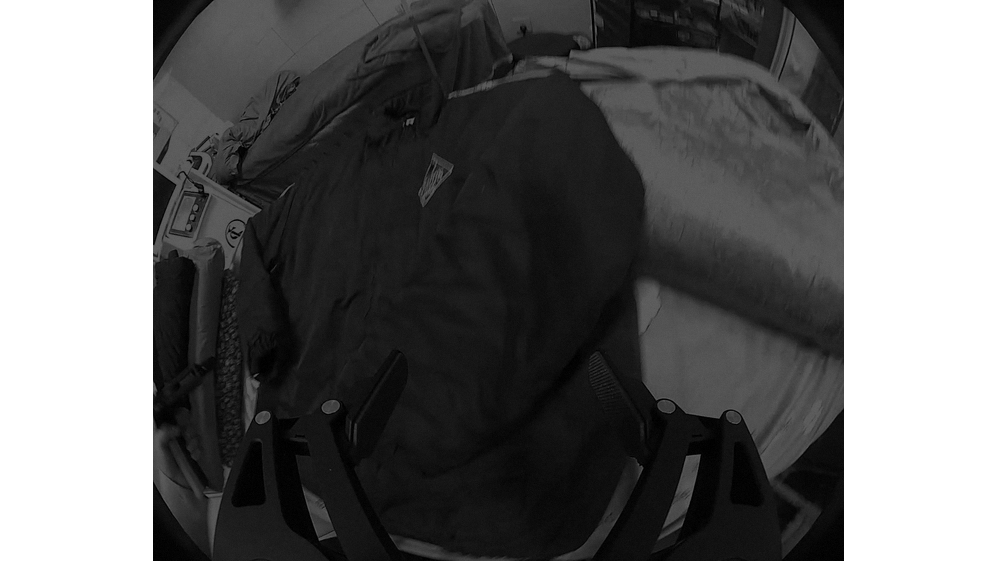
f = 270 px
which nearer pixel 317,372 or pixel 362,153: pixel 317,372
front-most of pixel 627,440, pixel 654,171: pixel 627,440
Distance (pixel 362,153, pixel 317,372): 34.5cm
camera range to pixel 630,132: 19.6cm
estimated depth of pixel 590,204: 19.8cm
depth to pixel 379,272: 29.5cm
